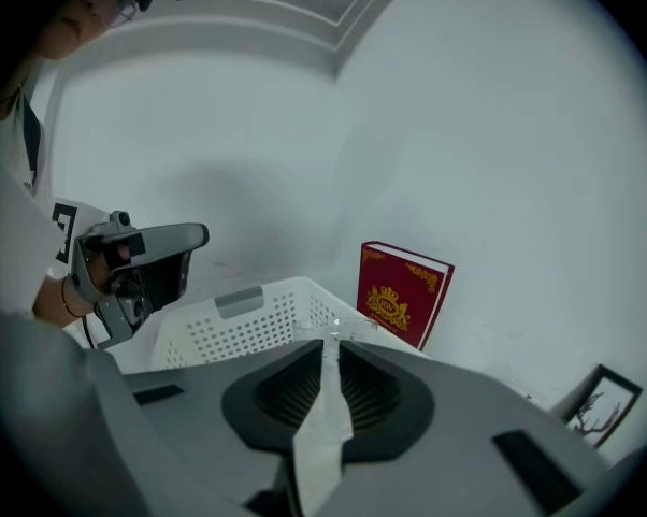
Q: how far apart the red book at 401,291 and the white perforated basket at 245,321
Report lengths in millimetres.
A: Approximately 273 mm.
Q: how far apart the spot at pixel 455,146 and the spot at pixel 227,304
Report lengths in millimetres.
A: Approximately 485 mm.
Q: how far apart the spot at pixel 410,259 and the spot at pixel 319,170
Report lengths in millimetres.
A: Approximately 426 mm.
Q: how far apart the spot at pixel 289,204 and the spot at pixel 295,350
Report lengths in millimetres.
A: Approximately 470 mm.
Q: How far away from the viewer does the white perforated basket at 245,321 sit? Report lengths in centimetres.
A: The depth is 25.9 cm.
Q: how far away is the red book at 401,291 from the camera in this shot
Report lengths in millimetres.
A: I'd say 254 mm.
